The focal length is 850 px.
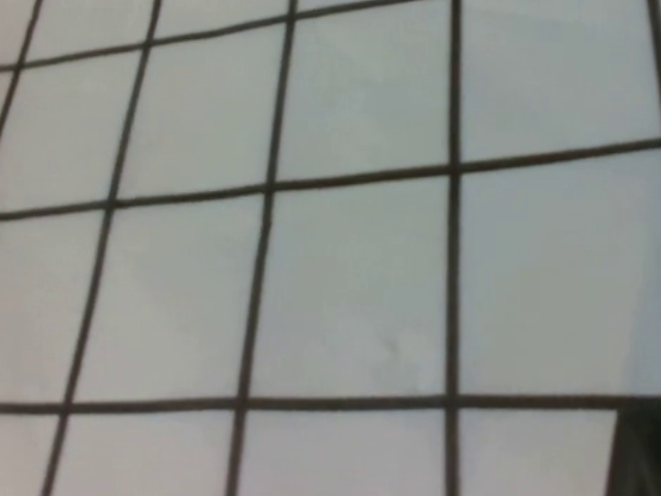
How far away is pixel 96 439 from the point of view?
0.189 meters

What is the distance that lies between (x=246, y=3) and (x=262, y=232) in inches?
3.14

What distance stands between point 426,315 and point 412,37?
0.258 ft

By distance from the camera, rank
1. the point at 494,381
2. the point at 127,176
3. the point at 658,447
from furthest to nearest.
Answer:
the point at 127,176
the point at 494,381
the point at 658,447

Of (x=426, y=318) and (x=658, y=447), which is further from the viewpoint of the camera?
(x=426, y=318)

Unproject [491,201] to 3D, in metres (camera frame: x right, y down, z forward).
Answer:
(0.035, -0.010, 0.183)

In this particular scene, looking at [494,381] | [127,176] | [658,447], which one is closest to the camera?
[658,447]

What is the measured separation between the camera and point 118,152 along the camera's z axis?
9.15 inches

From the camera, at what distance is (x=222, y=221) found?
0.207 m

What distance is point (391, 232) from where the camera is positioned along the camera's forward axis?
0.617 feet

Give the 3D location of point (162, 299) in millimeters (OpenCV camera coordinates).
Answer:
(-39, 12, 201)

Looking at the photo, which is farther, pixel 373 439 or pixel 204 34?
pixel 204 34

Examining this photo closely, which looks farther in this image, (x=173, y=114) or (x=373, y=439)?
(x=173, y=114)

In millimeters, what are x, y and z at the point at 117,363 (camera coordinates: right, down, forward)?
(-49, 27, 197)

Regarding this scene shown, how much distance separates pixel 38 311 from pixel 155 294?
0.034 meters

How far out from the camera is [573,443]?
0.504 feet

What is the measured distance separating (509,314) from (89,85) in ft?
0.481

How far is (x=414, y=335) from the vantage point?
0.570 ft

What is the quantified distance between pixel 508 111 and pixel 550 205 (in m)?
0.028

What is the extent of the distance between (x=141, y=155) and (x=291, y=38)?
2.02 inches

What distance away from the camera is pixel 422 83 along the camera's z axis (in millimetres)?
207

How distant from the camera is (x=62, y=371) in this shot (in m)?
0.203

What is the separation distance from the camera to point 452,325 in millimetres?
173
